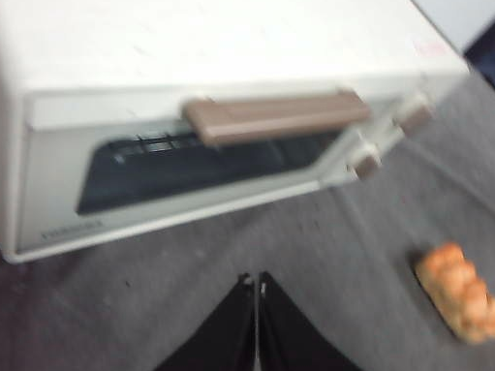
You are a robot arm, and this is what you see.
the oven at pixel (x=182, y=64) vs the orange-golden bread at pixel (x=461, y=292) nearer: The oven.
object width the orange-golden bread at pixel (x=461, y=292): 5.7 cm.
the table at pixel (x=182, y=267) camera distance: 38.7 cm.
